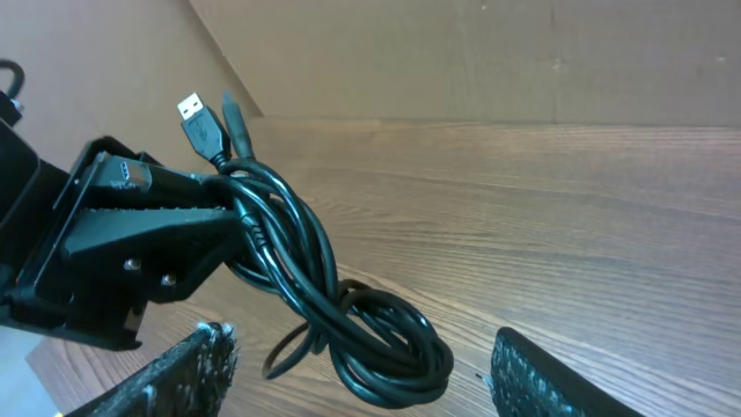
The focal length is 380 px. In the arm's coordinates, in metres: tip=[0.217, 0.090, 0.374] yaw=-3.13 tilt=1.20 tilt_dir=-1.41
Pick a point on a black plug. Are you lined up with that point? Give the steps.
Black plug: pixel (202, 125)
Where the gripper would land if lowered vertically: (415, 398)
Error right in the image ≈ -0.088 m
Error up in the image ≈ 0.122 m
Image right, in the arm's axes = (cos(yaw), sin(yaw)) = (cos(-3.13), sin(-3.13)) = (-1.000, -0.012)
Image up, in the arm's axes = (-sin(yaw), cos(yaw)) = (0.012, -1.000)
Move = error right × image right + error up × image up = -0.088 × (-1.000, -0.012) + 0.122 × (0.012, -1.000) = (0.089, -0.121) m
Target = tip + move = (0.217, 0.090) + (0.089, -0.121) = (0.306, -0.031) m
Distance to move = √(0.089² + (-0.121)²) = 0.150 m
Lined up (within 0.02 m)? 0.150 ≥ 0.02, so no
